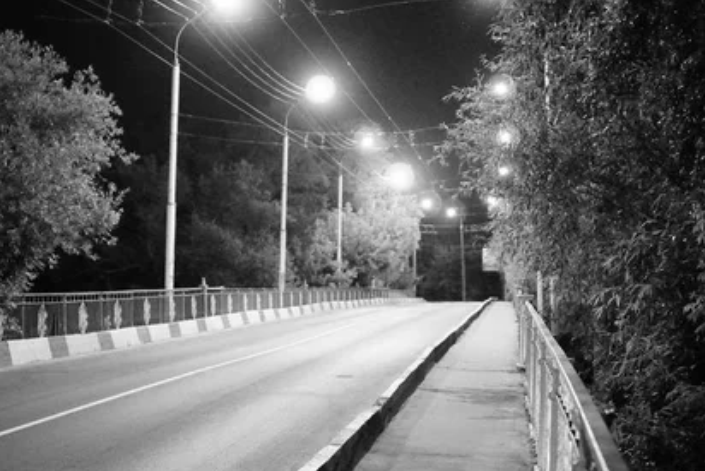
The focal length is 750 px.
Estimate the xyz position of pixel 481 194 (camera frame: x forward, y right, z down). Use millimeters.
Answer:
(12996, 2240, -709)

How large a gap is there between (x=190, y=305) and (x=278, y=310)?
9381 mm

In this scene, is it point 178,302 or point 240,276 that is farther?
point 240,276

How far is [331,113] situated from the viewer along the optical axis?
2562 inches

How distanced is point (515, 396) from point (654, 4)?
811 centimetres

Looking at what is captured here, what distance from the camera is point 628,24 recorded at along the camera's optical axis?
698 cm

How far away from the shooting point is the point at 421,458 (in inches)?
327

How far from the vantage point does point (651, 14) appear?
6.89 metres

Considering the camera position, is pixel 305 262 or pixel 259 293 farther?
pixel 305 262

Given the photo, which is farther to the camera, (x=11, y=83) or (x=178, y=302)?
(x=178, y=302)

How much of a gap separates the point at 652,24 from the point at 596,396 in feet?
18.3

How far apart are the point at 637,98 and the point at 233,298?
23504 mm

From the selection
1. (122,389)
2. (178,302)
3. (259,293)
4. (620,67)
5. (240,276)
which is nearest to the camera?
(620,67)

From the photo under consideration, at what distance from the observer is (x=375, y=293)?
220ft

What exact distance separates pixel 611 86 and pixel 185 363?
1122cm

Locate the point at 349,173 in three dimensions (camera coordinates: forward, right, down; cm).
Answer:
(6493, -22, -530)

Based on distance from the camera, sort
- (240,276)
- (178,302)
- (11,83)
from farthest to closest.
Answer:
(240,276), (178,302), (11,83)

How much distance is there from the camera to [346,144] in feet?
213

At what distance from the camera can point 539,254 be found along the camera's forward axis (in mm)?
11567

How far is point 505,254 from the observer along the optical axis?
46.1 feet

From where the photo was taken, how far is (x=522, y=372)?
16.5 m

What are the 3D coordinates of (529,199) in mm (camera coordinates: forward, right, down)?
(10218, 2416, -488)

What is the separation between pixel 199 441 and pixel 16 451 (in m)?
1.95
